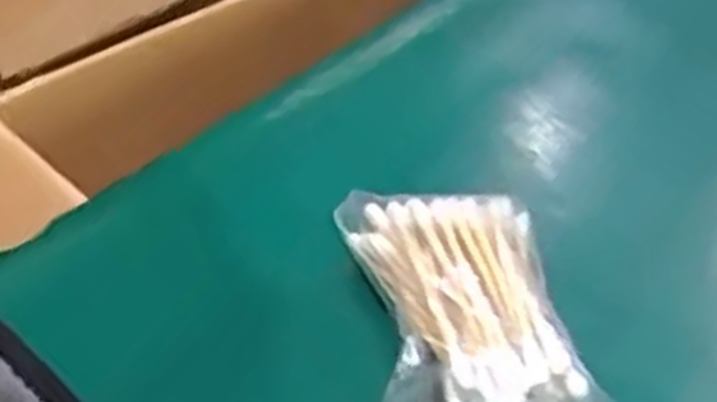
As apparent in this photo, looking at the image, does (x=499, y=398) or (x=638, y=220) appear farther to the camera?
(x=638, y=220)

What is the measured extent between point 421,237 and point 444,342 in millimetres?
39

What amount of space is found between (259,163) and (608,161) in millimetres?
441

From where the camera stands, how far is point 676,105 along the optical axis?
60.8 cm

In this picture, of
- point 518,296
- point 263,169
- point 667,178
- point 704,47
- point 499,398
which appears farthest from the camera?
point 667,178

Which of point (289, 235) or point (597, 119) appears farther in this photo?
point (597, 119)

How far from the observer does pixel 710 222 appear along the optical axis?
0.626m

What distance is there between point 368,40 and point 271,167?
0.247 feet

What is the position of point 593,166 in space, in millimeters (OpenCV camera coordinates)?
(157, -24, 726)

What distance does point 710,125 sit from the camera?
587mm

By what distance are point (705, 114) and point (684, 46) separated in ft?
0.133

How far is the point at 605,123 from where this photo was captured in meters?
0.704

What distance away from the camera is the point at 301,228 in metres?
0.286

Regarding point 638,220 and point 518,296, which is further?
point 638,220

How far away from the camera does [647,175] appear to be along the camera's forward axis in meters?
0.668

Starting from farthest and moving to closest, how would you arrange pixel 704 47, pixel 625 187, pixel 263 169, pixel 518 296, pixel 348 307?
pixel 625 187 → pixel 704 47 → pixel 263 169 → pixel 348 307 → pixel 518 296

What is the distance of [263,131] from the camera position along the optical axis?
33.0 centimetres

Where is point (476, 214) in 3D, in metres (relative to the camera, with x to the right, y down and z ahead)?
(0.030, 0.003, 0.273)

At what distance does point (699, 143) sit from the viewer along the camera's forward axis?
602mm

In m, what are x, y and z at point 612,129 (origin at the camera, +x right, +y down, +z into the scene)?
(0.163, -0.046, 0.696)

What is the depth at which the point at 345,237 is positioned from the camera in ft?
0.915

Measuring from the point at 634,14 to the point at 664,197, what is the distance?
112 mm

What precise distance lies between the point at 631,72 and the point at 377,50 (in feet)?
1.124
